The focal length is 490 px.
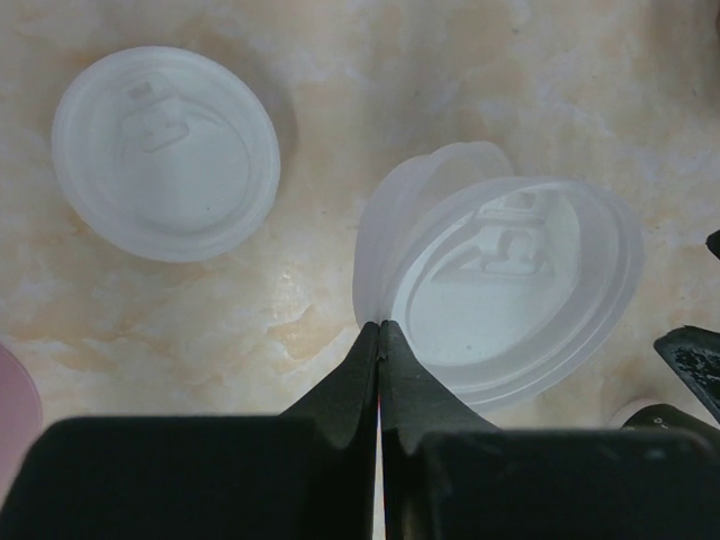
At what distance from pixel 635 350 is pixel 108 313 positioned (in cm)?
33.5

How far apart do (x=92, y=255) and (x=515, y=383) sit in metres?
0.20

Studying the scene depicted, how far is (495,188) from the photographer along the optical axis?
0.450 ft

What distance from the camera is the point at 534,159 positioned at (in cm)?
27.9

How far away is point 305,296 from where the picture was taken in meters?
0.27

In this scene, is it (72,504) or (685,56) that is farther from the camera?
(685,56)

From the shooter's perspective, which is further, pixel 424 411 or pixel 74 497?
pixel 424 411

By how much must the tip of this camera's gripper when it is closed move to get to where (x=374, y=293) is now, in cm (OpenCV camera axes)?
(-0.2, -1.2, 0.0)

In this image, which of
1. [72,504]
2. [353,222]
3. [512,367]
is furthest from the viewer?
[353,222]

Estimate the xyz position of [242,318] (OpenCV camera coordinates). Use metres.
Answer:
(-0.064, 0.027, 0.267)

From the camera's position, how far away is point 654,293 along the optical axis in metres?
0.33

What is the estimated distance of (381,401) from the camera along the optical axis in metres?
0.09

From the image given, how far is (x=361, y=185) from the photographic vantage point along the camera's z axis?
10.30 inches

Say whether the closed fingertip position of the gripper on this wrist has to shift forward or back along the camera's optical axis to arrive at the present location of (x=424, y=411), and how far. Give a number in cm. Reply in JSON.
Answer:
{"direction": "back", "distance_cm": 6.8}

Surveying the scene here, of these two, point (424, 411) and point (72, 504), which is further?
point (424, 411)

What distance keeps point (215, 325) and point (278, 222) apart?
0.07m

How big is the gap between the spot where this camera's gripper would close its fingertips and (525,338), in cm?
6.3

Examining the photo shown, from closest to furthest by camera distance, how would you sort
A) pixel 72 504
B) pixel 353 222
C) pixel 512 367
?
pixel 72 504 < pixel 512 367 < pixel 353 222

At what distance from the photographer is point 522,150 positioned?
0.906ft

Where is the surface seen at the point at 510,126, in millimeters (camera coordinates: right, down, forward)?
(85, -81, 271)

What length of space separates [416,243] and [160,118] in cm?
15.8

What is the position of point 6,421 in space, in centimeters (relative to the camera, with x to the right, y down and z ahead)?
(-16.2, 6.9, 22.8)

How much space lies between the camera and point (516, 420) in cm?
32.8

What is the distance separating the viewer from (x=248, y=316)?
0.878 ft

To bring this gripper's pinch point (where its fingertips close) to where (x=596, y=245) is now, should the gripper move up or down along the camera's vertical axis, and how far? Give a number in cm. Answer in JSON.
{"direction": "up", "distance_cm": 2.8}

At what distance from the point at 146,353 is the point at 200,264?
5.6cm
